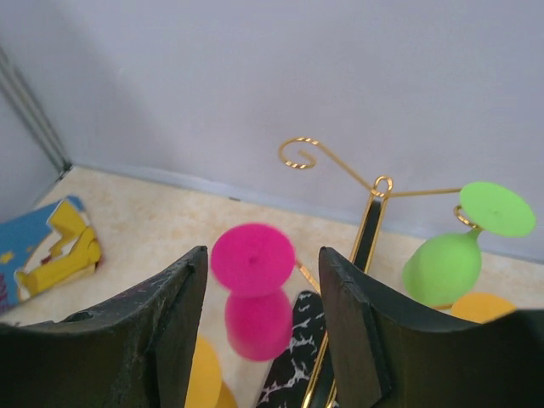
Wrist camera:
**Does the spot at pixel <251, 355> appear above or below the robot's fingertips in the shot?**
below

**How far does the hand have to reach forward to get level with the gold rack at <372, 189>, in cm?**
16.9 cm

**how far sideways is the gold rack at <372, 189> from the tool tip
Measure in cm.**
right by 11.5 cm

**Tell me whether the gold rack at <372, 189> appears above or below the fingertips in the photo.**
above

